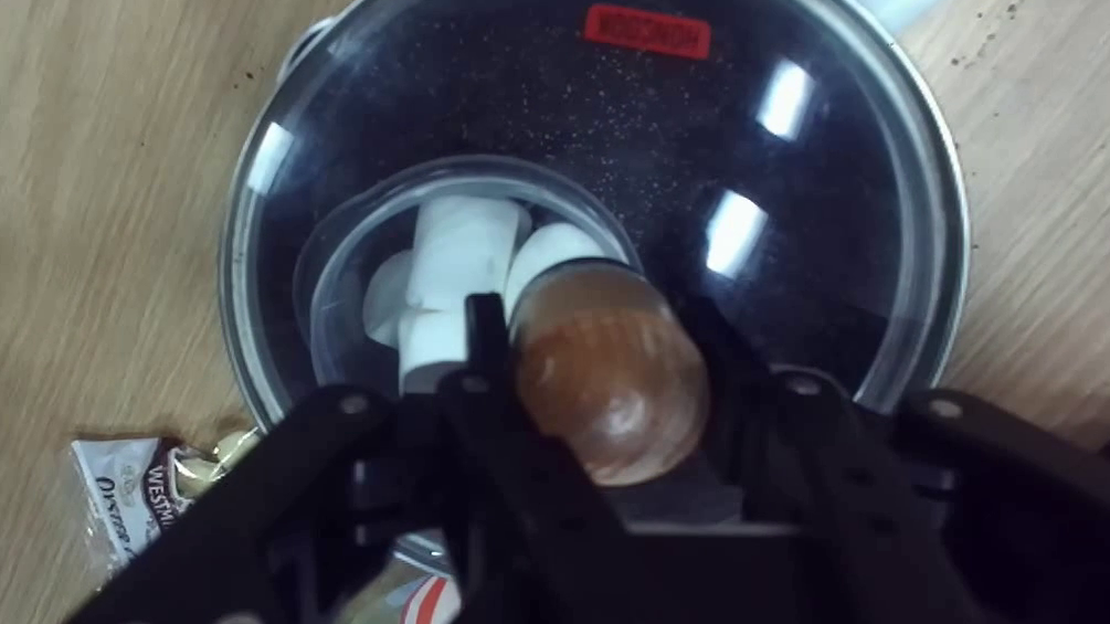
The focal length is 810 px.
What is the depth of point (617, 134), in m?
0.188
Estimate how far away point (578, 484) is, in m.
0.094
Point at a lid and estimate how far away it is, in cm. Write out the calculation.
Pixel: (614, 49)
Opposite edges: (238, 173), (952, 155)
Apparent size = sqrt((952 - 238)^2 + (173 - 155)^2) = 714 px
True size: about 16.3 cm
Depth = focal length * true size / apparent size = 810 * 16.3 / 714 = 18.5 cm
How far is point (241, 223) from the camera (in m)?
0.201
